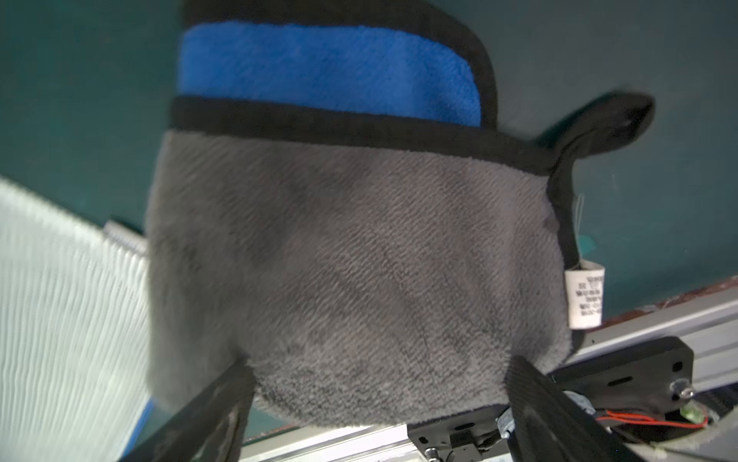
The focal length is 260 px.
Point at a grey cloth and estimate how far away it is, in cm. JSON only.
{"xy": [367, 268], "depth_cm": 9.7}
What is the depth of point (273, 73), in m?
0.09
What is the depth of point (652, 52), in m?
0.10
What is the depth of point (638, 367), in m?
0.17
